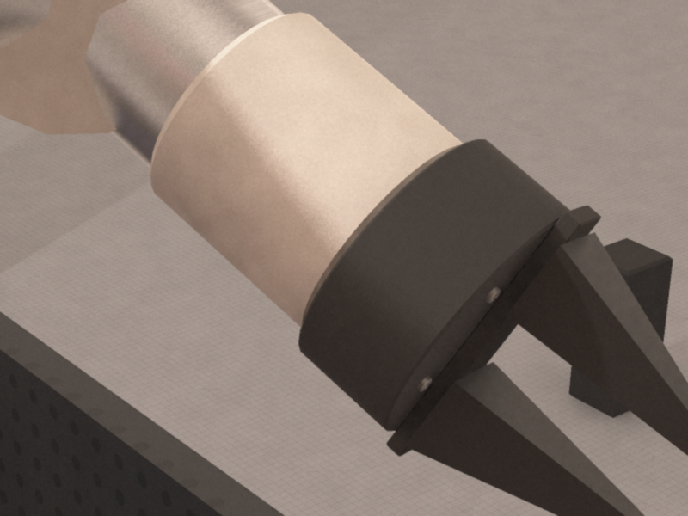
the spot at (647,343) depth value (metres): 0.468
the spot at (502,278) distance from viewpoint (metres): 0.464
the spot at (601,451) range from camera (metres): 2.181
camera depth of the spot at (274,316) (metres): 2.520
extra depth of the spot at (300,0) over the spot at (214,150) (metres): 3.628
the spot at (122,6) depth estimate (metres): 0.498
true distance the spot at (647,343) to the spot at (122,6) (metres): 0.183
